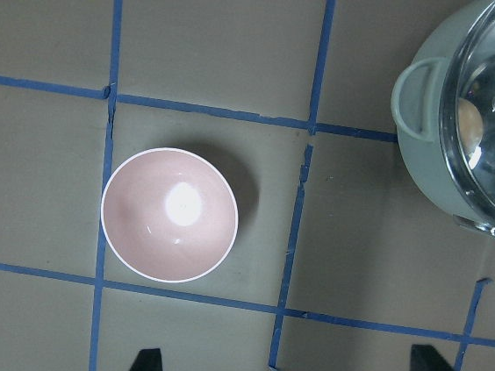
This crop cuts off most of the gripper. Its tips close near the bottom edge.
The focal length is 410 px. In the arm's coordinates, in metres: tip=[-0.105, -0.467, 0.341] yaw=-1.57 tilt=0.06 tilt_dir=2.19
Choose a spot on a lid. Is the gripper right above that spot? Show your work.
Lid: at (486, 94)
Spot straight below the gripper: (278, 216)
Offset right in the picture ≈ 0.216 m
Offset up in the picture ≈ 0.133 m
Picture right, in the arm's axes = (cos(yaw), sin(yaw)) = (cos(-1.57), sin(-1.57)) = (0.001, -1.000)
Picture up, in the arm's axes = (-sin(yaw), cos(yaw)) = (1.000, 0.001)
Move = offset right · picture right + offset up · picture up = 0.216 · (0.001, -1.000) + 0.133 · (1.000, 0.001) = (0.133, -0.216) m
Target = tip + move = (-0.105, -0.467) + (0.133, -0.216) = (0.028, -0.683) m
Length of the move = √(0.133² + (-0.216)²) = 0.254 m
Lined up (within 0.02 m)? 0.254 ≥ 0.02, so no
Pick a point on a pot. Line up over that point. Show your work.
Pot: at (464, 168)
Spot straight below the gripper: (278, 216)
Offset right in the picture ≈ 0.161 m
Offset up in the picture ≈ 0.061 m
Picture right, in the arm's axes = (cos(yaw), sin(yaw)) = (cos(-1.57), sin(-1.57)) = (0.001, -1.000)
Picture up, in the arm's axes = (-sin(yaw), cos(yaw)) = (1.000, 0.001)
Move = offset right · picture right + offset up · picture up = 0.161 · (0.001, -1.000) + 0.061 · (1.000, 0.001) = (0.061, -0.161) m
Target = tip + move = (-0.105, -0.467) + (0.061, -0.161) = (-0.044, -0.628) m
Length of the move = √(0.061² + (-0.161)²) = 0.172 m
Lined up to begin with (within 0.02 m)? 0.172 ≥ 0.02, so no
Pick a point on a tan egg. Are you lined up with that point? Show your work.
Tan egg: at (470, 123)
Spot straight below the gripper: (278, 216)
Offset right in the picture ≈ 0.187 m
Offset up in the picture ≈ 0.102 m
Picture right, in the arm's axes = (cos(yaw), sin(yaw)) = (cos(-1.57), sin(-1.57)) = (0.001, -1.000)
Picture up, in the arm's axes = (-sin(yaw), cos(yaw)) = (1.000, 0.001)
Move = offset right · picture right + offset up · picture up = 0.187 · (0.001, -1.000) + 0.102 · (1.000, 0.001) = (0.102, -0.187) m
Target = tip + move = (-0.105, -0.467) + (0.102, -0.187) = (-0.003, -0.654) m
Length of the move = √(0.102² + (-0.187)²) = 0.213 m
Lined up (within 0.02 m)? 0.213 ≥ 0.02, so no
